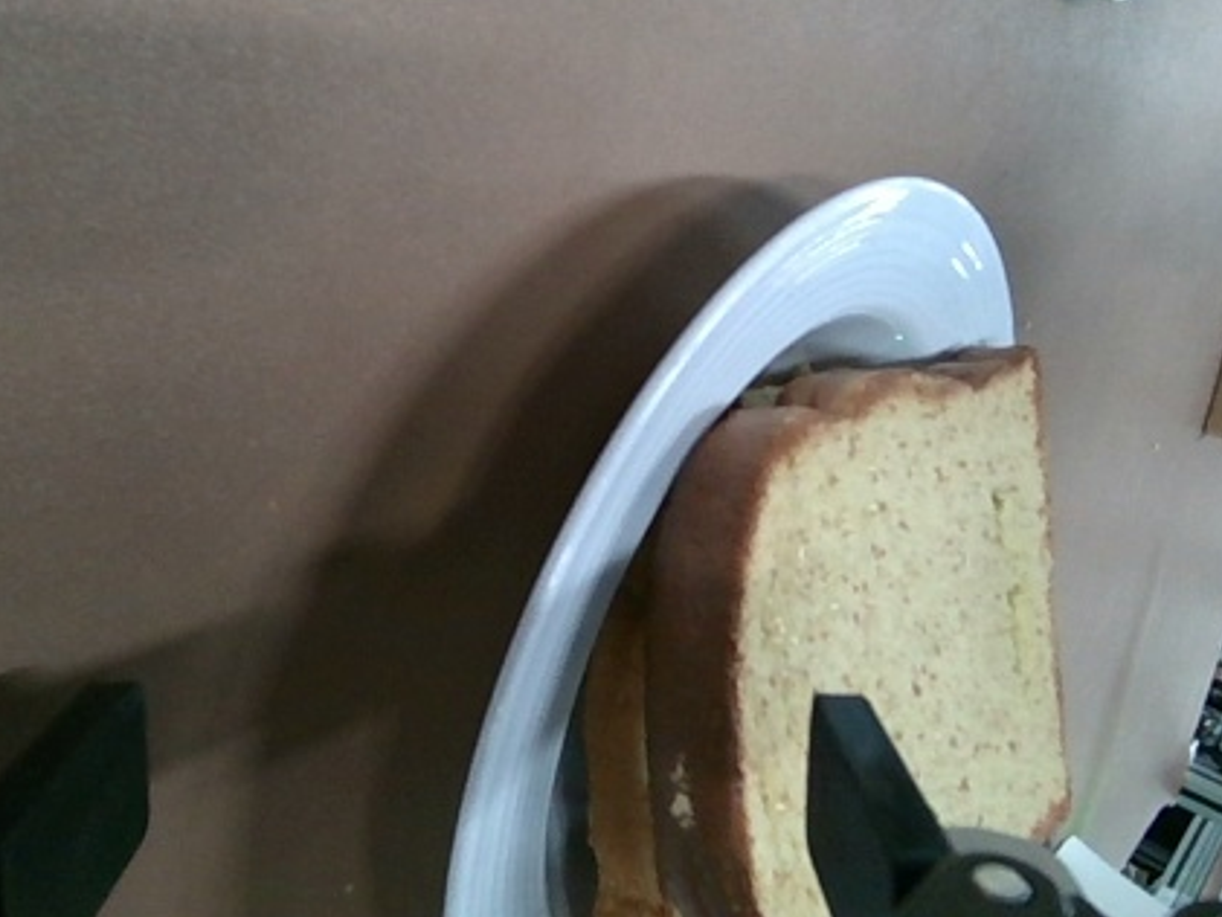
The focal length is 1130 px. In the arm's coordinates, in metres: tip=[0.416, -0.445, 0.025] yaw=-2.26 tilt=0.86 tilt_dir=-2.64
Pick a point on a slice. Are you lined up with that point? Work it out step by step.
Slice: pixel (851, 547)
Going straight down, the gripper lands at: (477, 754)
Gap right in the image ≈ 0.083 m
Gap up in the image ≈ 0.002 m
Image right, in the arm's axes = (cos(yaw), sin(yaw)) = (cos(-2.26), sin(-2.26)) = (-0.636, -0.772)
Image up, in the arm's axes = (-sin(yaw), cos(yaw)) = (0.772, -0.636)
Move = gap right × image right + gap up × image up = 0.083 × (-0.636, -0.772) + 0.002 × (0.772, -0.636) = (-0.051, -0.065) m
Target = tip + move = (0.416, -0.445) + (-0.051, -0.065) = (0.365, -0.510) m
Length of the move = √((-0.051)² + (-0.065)²) = 0.083 m
Lined up (within 0.02 m)? 0.083 ≥ 0.02, so no
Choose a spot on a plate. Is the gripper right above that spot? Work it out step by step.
Plate: pixel (892, 271)
Going straight down, the gripper lands at: (477, 754)
Gap right in the image ≈ 0.126 m
Gap up in the image ≈ 0.042 m
Image right, in the arm's axes = (cos(yaw), sin(yaw)) = (cos(-2.26), sin(-2.26)) = (-0.636, -0.772)
Image up, in the arm's axes = (-sin(yaw), cos(yaw)) = (0.772, -0.636)
Move = gap right × image right + gap up × image up = 0.126 × (-0.636, -0.772) + 0.042 × (0.772, -0.636) = (-0.048, -0.124) m
Target = tip + move = (0.416, -0.445) + (-0.048, -0.124) = (0.368, -0.569) m
Length of the move = √((-0.048)² + (-0.124)²) = 0.133 m
Lined up (within 0.02 m)? 0.133 ≥ 0.02, so no
